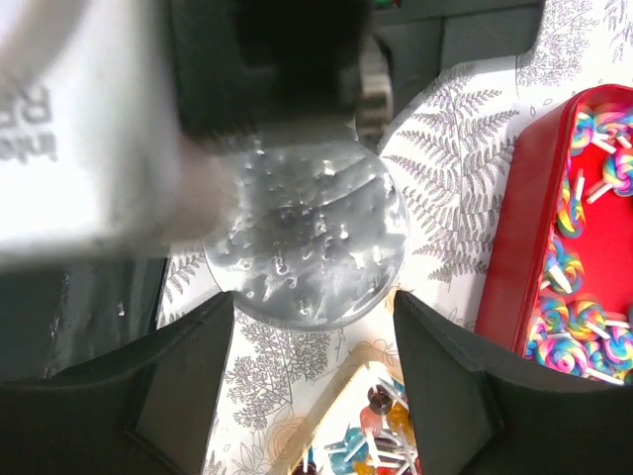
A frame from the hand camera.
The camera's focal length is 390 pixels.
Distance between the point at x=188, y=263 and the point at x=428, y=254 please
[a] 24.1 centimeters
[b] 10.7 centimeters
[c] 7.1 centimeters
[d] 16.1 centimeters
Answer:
[d]
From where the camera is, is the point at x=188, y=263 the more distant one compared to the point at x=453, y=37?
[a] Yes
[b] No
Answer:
[a]
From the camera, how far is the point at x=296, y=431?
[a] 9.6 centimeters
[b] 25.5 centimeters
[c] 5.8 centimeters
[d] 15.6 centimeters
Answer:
[b]
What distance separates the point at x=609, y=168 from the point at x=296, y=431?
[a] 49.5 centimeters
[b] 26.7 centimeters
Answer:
[b]
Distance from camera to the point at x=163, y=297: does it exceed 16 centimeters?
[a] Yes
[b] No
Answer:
[a]
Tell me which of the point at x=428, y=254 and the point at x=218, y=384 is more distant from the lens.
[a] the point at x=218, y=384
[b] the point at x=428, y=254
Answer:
[b]
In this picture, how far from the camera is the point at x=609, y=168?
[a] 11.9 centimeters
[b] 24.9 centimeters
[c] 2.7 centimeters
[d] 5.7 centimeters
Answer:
[b]
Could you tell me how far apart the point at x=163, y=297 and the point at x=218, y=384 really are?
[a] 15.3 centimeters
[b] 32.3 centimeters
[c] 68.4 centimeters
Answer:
[a]
